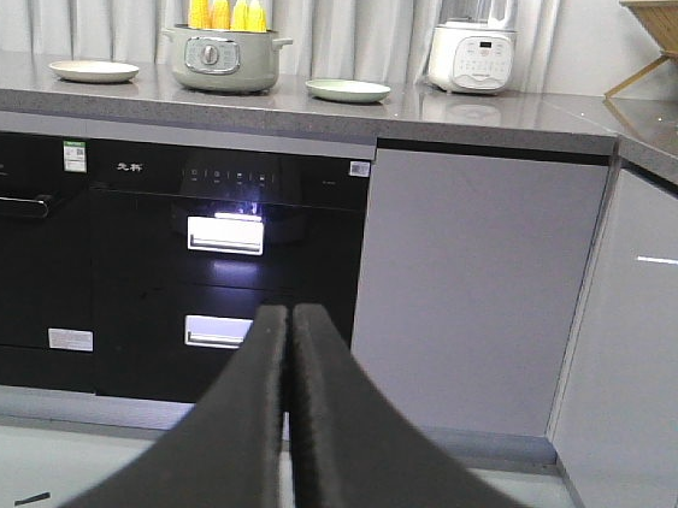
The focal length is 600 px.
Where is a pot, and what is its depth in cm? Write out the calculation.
Pixel: (229, 61)
Endpoints: (172, 56), (277, 63)
Size in the image = sqrt((277 - 172)^2 + (63 - 56)^2) = 105 px
Actual size: about 23.5 cm
Distance from the camera = focal length * actual size / size in the image = 600 * 23.5 / 105 = 134.3 cm
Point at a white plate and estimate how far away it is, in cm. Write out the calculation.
Pixel: (377, 93)
Endpoints: (309, 89), (387, 92)
Size in the image = sqrt((387 - 309)^2 + (92 - 89)^2) = 78 px
Actual size: about 17.4 cm
Distance from the camera = focal length * actual size / size in the image = 600 * 17.4 / 78 = 133.8 cm
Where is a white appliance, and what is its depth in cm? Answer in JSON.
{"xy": [473, 41], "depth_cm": 153.9}
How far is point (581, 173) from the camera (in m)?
1.202
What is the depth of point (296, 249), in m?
1.301
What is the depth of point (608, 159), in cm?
118.6
